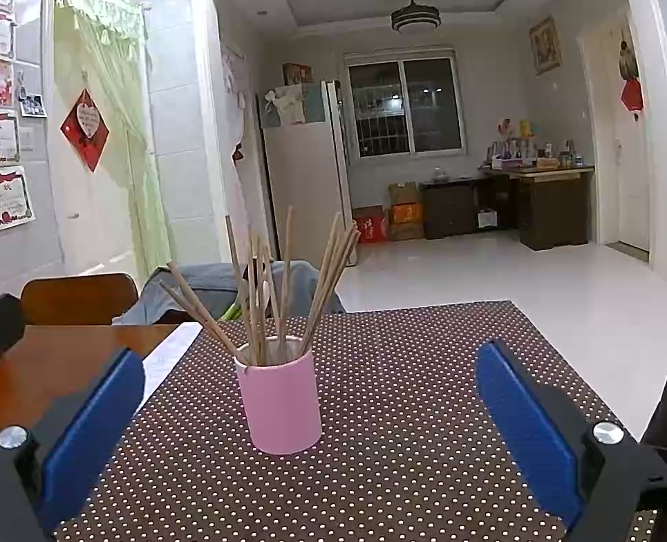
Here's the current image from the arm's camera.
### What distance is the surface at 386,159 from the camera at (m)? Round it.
~4.90 metres

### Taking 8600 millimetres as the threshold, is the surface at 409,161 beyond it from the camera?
No

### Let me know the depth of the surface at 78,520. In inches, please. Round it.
~12 inches

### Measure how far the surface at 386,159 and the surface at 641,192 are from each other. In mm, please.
~2919 millimetres

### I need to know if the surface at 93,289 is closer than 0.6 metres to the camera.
No

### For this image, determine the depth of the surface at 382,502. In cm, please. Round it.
~36 centimetres

